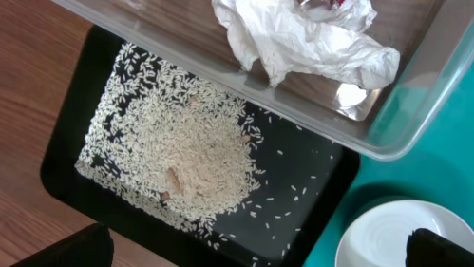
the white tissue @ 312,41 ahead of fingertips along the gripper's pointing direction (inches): 7.0
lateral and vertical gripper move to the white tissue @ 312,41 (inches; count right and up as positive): [+1.6, +1.2]
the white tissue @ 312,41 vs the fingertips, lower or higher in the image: higher
